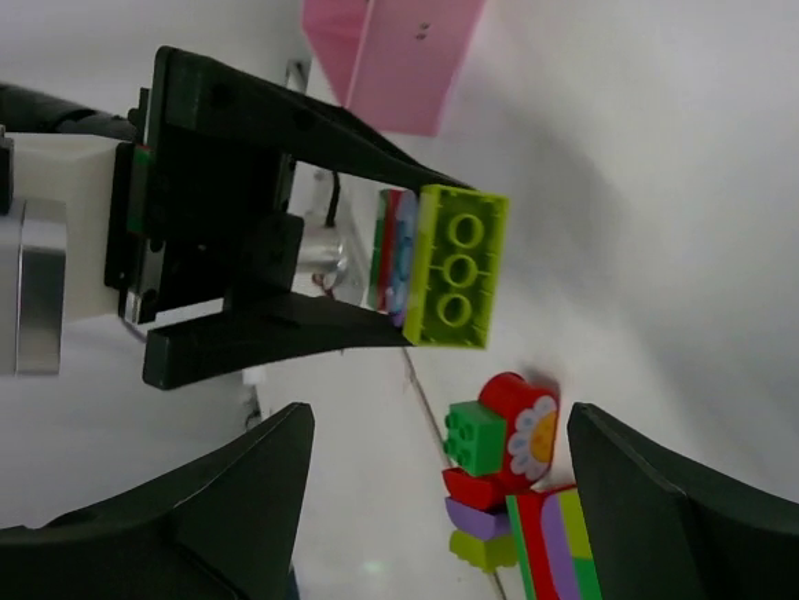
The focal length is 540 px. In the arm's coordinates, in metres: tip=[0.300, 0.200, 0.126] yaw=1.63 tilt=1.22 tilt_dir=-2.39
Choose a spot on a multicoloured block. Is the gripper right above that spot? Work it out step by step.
Multicoloured block: at (493, 553)
Going straight down, the gripper lands at: (736, 379)
Error right in the picture ~ -0.148 m
Error up in the picture ~ -0.125 m
Picture right, in the arm's axes = (cos(yaw), sin(yaw)) = (cos(1.63), sin(1.63)) = (-0.059, 0.998)
Picture up, in the arm's axes = (-sin(yaw), cos(yaw)) = (-0.998, -0.059)
Move = error right * picture right + error up * picture up = -0.148 * (-0.059, 0.998) + (-0.125) * (-0.998, -0.059) = (0.133, -0.140) m
Goal = tip + move = (0.300, 0.200) + (0.133, -0.140) = (0.433, 0.060) m
Distance to move = sqrt(0.133**2 + (-0.140)**2) = 0.193 m
Lined up (within 0.02 m)? 0.193 >= 0.02, so no
